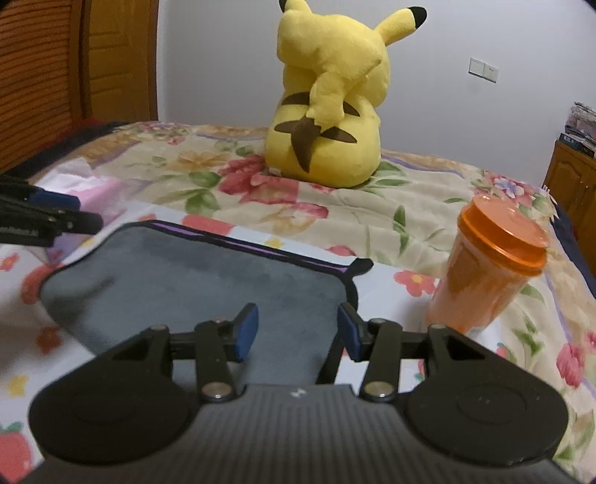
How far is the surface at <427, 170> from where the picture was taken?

Looks like 651 millimetres.

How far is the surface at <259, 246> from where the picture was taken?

Looks like 320 millimetres.

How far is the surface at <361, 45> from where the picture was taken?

Looks like 366 millimetres.

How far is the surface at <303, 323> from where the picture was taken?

Looks like 228 millimetres.

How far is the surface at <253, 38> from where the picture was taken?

Looks like 1216 millimetres.

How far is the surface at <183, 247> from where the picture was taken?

Looks like 298 millimetres.

